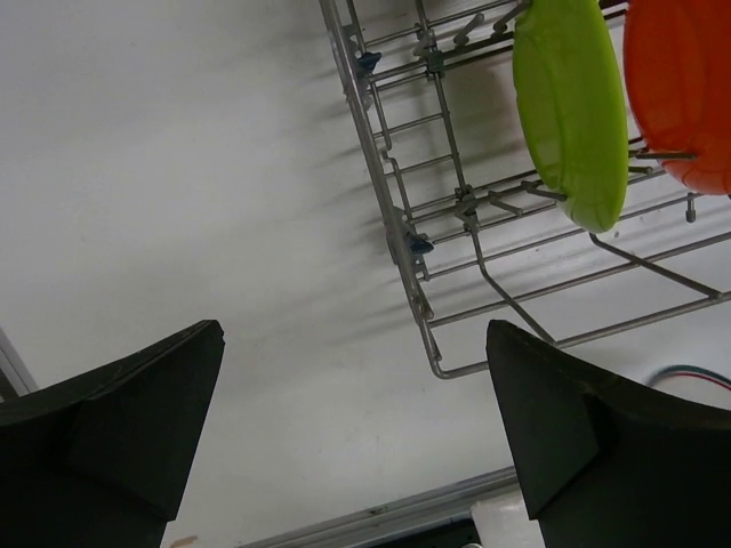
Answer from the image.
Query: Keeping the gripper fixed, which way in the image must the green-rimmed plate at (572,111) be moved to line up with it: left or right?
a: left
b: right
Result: a
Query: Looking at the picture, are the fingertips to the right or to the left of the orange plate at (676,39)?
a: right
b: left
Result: b
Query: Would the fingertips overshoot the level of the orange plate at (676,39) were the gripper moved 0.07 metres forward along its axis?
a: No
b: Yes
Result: a
